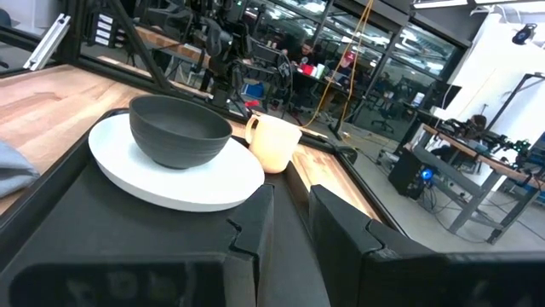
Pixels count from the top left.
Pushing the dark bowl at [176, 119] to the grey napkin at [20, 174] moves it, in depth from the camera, closer
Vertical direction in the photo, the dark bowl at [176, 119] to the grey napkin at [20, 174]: down.
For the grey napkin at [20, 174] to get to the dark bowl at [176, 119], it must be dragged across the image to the right.
